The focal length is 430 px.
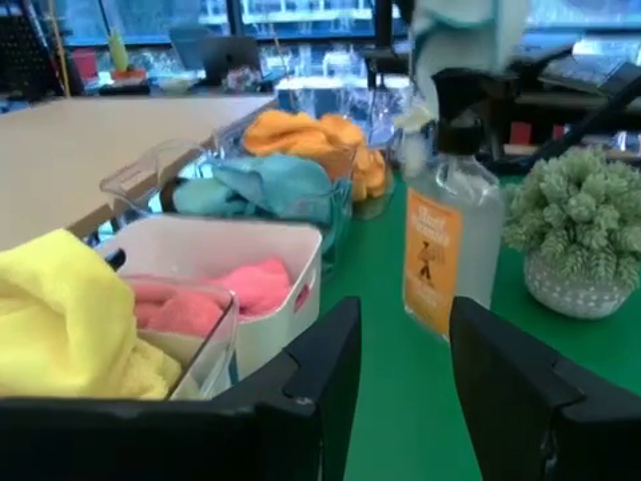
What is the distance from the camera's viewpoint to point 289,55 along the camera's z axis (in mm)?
3284

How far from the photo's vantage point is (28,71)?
2.084 m

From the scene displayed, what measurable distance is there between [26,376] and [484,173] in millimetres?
304

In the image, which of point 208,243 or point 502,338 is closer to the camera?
point 502,338

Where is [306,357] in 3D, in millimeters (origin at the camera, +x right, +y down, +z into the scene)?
(-2, 20, 73)

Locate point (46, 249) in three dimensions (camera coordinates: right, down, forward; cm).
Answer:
(-16.7, 0.5, 27.6)

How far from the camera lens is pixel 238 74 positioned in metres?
2.111

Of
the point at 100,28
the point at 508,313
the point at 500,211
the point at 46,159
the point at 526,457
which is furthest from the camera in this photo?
the point at 100,28

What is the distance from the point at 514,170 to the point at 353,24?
2840 mm

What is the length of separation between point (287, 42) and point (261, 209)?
10.384 feet

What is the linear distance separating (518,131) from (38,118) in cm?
122.5

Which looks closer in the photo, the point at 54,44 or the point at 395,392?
the point at 395,392

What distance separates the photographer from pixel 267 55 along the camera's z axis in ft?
10.913

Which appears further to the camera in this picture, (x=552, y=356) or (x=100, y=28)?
(x=100, y=28)

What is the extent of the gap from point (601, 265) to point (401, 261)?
21.5 cm

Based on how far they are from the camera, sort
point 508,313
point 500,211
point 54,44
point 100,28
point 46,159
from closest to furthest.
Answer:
point 500,211, point 508,313, point 46,159, point 54,44, point 100,28

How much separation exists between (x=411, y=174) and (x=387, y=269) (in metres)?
0.152

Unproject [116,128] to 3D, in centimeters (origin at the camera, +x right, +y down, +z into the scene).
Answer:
(-47.2, -26.0, 104.6)

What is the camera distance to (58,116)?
1.197 m

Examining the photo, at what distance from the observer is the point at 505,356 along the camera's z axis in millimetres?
70

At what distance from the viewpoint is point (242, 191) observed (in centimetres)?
43.7

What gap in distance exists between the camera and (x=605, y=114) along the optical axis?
61.2 cm

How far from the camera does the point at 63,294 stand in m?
0.247
